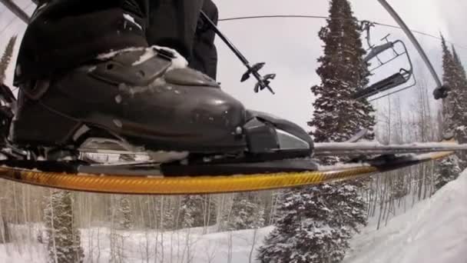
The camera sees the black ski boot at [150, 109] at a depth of 63.2 centimetres.
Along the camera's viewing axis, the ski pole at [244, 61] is 130.0 centimetres out.
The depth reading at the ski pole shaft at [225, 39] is 125.3 centimetres.
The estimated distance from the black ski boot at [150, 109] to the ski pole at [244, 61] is 70.4 centimetres.
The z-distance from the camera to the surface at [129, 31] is 67.3 centimetres.
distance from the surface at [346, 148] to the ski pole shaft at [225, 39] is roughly 53.0 centimetres
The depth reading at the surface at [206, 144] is 63.9 centimetres.
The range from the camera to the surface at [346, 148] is 87.2 centimetres.
